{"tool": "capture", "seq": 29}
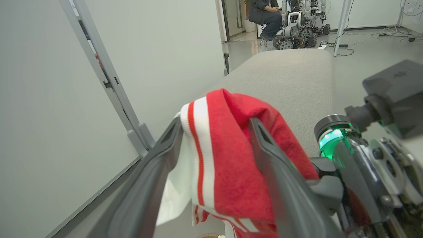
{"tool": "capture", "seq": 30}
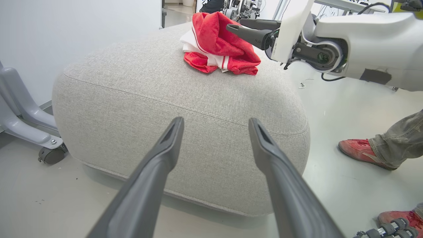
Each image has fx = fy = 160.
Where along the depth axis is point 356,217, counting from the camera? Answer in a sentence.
I'd estimate 0.515 m.
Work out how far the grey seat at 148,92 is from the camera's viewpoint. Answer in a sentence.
It's about 0.285 m away.
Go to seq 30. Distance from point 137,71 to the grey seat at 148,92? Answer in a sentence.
It comes to 0.059 m.
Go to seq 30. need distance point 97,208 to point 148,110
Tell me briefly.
0.344 m or so.
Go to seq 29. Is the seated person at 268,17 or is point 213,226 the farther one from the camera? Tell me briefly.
Looks like the seated person at 268,17.
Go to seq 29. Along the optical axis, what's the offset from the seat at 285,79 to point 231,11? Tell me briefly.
3.438 m, approximately.
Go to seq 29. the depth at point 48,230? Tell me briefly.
Roughly 0.569 m from the viewpoint.
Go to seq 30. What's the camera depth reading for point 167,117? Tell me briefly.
Looks like 0.274 m.
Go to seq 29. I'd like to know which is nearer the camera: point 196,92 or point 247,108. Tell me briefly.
Closer: point 247,108
